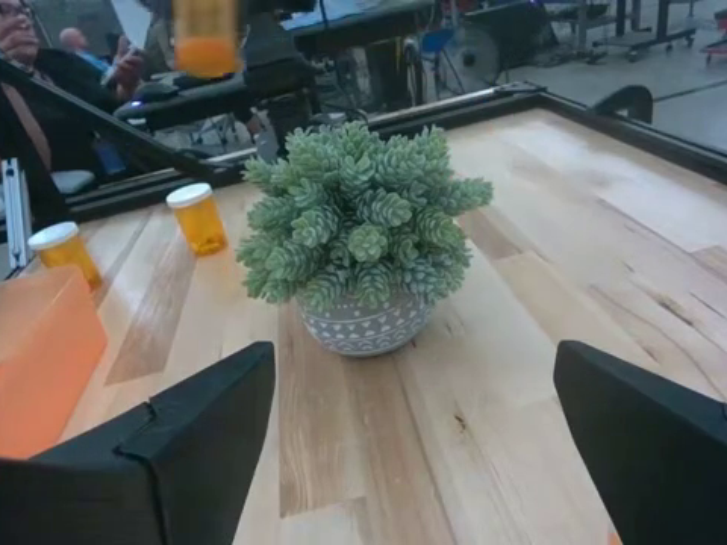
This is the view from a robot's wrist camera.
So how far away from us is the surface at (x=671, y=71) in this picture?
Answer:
3655 mm
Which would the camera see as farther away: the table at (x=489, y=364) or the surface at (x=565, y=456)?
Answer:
the table at (x=489, y=364)
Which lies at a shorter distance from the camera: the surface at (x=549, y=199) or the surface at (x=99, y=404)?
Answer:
the surface at (x=99, y=404)
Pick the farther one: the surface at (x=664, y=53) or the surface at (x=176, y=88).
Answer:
the surface at (x=664, y=53)
